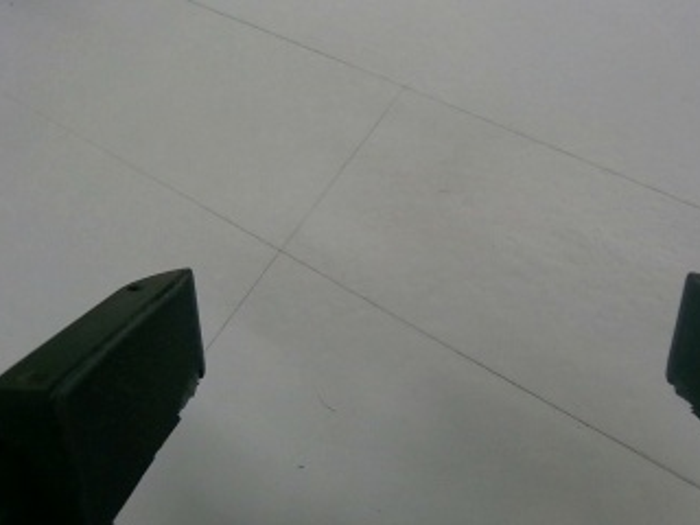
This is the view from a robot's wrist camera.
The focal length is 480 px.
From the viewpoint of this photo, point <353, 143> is 20.2 centimetres away.
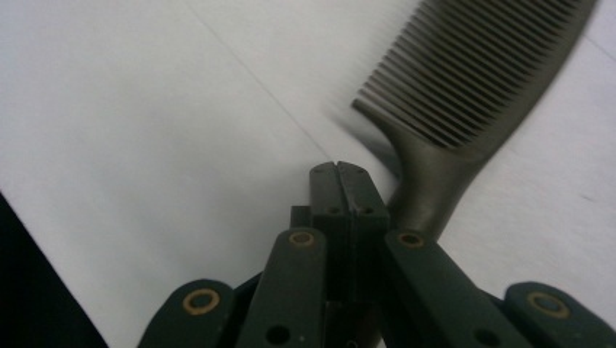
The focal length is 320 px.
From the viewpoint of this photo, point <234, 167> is 11.7 centimetres away.
